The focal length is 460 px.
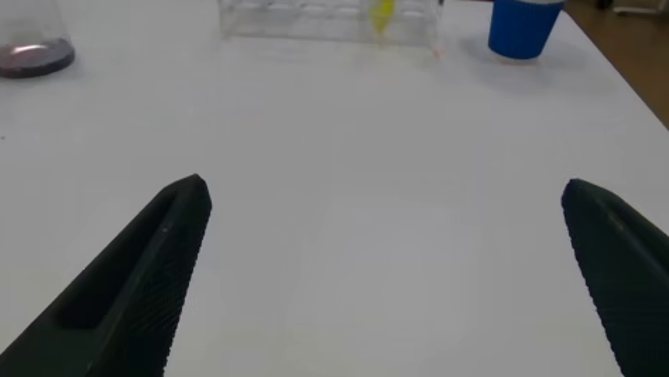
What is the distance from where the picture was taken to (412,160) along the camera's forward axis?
361mm

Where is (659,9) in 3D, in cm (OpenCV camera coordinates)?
(190.9, -105.1, 264.4)

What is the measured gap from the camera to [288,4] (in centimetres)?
53.8

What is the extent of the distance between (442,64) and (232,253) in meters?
0.322

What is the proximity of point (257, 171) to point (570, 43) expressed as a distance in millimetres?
420

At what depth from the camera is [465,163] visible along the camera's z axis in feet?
1.185

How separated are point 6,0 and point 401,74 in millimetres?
350

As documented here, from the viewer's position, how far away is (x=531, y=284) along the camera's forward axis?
0.884ft

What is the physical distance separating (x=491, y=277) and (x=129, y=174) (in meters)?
0.263

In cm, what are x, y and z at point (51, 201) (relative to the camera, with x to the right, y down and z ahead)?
(-19.2, 0.9, 31.6)

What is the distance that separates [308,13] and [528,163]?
0.301 meters

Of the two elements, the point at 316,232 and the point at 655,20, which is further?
the point at 655,20

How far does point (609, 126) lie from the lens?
40.6 centimetres

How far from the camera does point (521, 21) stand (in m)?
0.461

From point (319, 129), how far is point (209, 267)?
0.536ft

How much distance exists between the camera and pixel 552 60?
0.505m

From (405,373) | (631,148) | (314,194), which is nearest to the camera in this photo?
(405,373)

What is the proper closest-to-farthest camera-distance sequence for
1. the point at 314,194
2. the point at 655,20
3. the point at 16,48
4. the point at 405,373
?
the point at 405,373 < the point at 314,194 < the point at 16,48 < the point at 655,20

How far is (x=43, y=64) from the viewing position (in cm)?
43.6

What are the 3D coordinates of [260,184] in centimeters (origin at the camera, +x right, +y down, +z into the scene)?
(-5.3, -0.3, 33.6)

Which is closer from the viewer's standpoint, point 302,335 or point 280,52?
point 302,335

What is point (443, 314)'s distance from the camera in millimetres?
253

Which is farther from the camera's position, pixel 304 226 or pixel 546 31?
pixel 546 31
